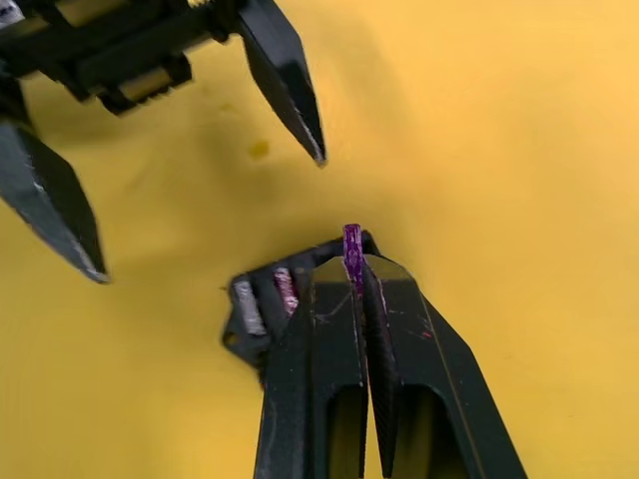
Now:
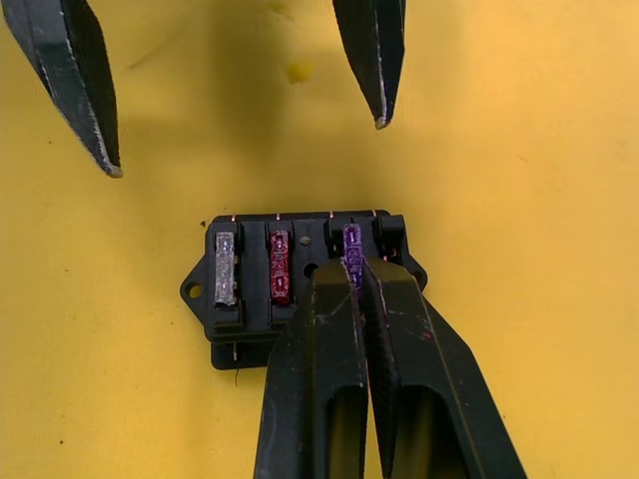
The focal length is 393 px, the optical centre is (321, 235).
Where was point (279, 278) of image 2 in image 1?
[292, 307]
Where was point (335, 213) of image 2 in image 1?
[319, 245]
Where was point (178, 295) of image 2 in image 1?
[219, 347]
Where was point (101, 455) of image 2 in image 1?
out of view
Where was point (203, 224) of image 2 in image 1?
[222, 288]
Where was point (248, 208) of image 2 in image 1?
[253, 265]
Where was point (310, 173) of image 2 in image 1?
[290, 222]
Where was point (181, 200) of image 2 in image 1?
[199, 275]
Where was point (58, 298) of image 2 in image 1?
[129, 382]
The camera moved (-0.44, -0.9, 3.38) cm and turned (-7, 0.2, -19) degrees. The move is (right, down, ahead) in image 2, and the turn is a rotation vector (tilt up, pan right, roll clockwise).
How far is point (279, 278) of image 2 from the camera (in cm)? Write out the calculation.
Match in image 1: (292, 307)
Lens distortion: small
With the camera's turn undone = (292, 307) rotated by (7, -0.2, 19) degrees = (277, 246)
Parallax in y = 246 - 278 = -32 px
Pixels from centre = 246 - 235 = 11 px
Depth = (focal length * move down - pixels from centre * move ahead) / parallax = (393 * (-0.9) - 11 * 3.38) / (-32) = (-353.7 - 37.18) / (-32) = -390.88 / (-32) = 12.2 cm
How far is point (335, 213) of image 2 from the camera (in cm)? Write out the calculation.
Match in image 1: (319, 245)
Lens distortion: small
With the camera's turn undone = (319, 245) rotated by (7, -0.2, 19) degrees = (322, 196)
Parallax in y = 196 - 213 = -17 px
Pixels from centre = 196 - 235 = -39 px
Depth = (focal length * move down - pixels from centre * move ahead) / parallax = (393 * (-0.9) - (-39) * 3.38) / (-17) = (-353.7 - (-131.82)) / (-17) = -221.88 / (-17) = 13.1 cm
